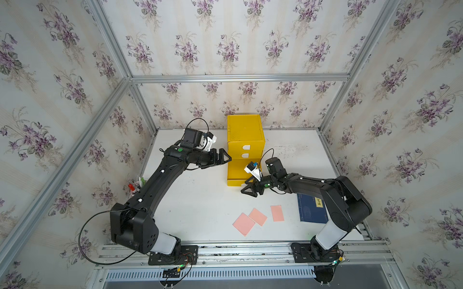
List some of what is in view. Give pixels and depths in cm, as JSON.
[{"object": "pink sticky pad large", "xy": [244, 224], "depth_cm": 83.8}, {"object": "pink sticky pad", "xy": [277, 213], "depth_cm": 86.8}, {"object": "pink sticky pad", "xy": [259, 218], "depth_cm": 86.3}, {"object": "dark blue book", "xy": [309, 212], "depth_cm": 86.0}, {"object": "aluminium mounting rail", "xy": [212, 255], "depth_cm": 75.8}]
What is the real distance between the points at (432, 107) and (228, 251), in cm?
94.9
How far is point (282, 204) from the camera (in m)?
0.896
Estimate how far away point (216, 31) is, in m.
0.822
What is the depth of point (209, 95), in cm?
107.7
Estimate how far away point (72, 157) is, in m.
0.601
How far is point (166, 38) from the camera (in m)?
0.835
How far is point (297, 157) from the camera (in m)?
1.095
